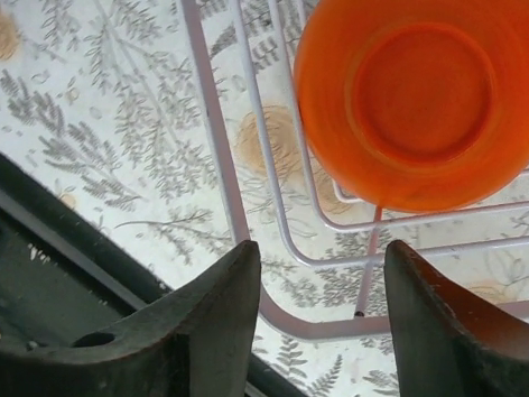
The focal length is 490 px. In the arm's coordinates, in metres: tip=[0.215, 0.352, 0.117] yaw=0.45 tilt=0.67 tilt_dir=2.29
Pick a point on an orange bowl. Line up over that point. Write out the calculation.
Orange bowl: at (429, 68)
Going straight down, the gripper lands at: (368, 179)
Offset right in the picture ≈ 0.030 m
Offset up in the picture ≈ 0.055 m
Picture right, in the arm's axes = (cos(yaw), sin(yaw)) = (cos(0.45), sin(0.45)) = (0.900, 0.435)
Picture up, in the arm's axes = (-sin(yaw), cos(yaw)) = (-0.435, 0.900)
Move = offset right × picture right + offset up × picture up = 0.030 × (0.900, 0.435) + 0.055 × (-0.435, 0.900) = (0.003, 0.063) m
Goal = tip + move = (0.215, 0.352) + (0.003, 0.063) = (0.218, 0.415) m
Length of the move = √(0.003² + 0.063²) = 0.063 m
Lined up already (within 0.02 m)? 0.063 ≥ 0.02, so no
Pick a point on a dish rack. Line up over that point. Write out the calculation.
Dish rack: at (356, 326)
Going straight down, the gripper lands at: (368, 179)
Offset right in the picture ≈ -0.005 m
Offset up in the picture ≈ -0.085 m
Picture right, in the arm's axes = (cos(yaw), sin(yaw)) = (cos(0.45), sin(0.45)) = (0.900, 0.435)
Picture up, in the arm's axes = (-sin(yaw), cos(yaw)) = (-0.435, 0.900)
Move = offset right × picture right + offset up × picture up = -0.005 × (0.900, 0.435) + (-0.085) × (-0.435, 0.900) = (0.032, -0.079) m
Goal = tip + move = (0.215, 0.352) + (0.032, -0.079) = (0.247, 0.273) m
Length of the move = √(0.032² + (-0.079)²) = 0.085 m
Lined up already (within 0.02 m)? 0.085 ≥ 0.02, so no
